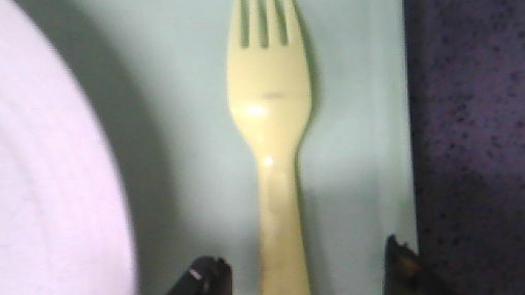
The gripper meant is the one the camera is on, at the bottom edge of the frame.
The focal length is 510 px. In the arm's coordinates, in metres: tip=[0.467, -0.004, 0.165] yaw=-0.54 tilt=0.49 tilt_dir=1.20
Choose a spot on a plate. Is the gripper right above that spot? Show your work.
Plate: at (51, 257)
Going straight down, the gripper lands at: (320, 270)
Error right in the picture ≈ -0.084 m
Error up in the picture ≈ 0.007 m
Picture right, in the arm's axes = (cos(yaw), sin(yaw)) = (cos(-0.54), sin(-0.54)) = (0.858, -0.514)
Picture up, in the arm's axes = (-sin(yaw), cos(yaw)) = (0.514, 0.858)
Move = error right * picture right + error up * picture up = -0.084 * (0.858, -0.514) + 0.007 * (0.514, 0.858) = (-0.068, 0.049) m
Target = tip + move = (0.467, -0.004) + (-0.068, 0.049) = (0.399, 0.045) m
Length of the move = sqrt((-0.068)^2 + 0.049^2) = 0.084 m
Lined up (within 0.02 m)? 0.084 >= 0.02, so no
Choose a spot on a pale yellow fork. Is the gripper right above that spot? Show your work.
Pale yellow fork: at (269, 74)
Going straight down, the gripper lands at: (320, 270)
Error right in the picture ≈ -0.014 m
Error up in the picture ≈ 0.062 m
Picture right, in the arm's axes = (cos(yaw), sin(yaw)) = (cos(-0.54), sin(-0.54)) = (0.858, -0.514)
Picture up, in the arm's axes = (-sin(yaw), cos(yaw)) = (0.514, 0.858)
Move = error right * picture right + error up * picture up = -0.014 * (0.858, -0.514) + 0.062 * (0.514, 0.858) = (0.020, 0.060) m
Target = tip + move = (0.467, -0.004) + (0.020, 0.060) = (0.487, 0.056) m
Length of the move = sqrt(0.020^2 + 0.060^2) = 0.063 m
Lined up (within 0.02 m)? 0.063 >= 0.02, so no
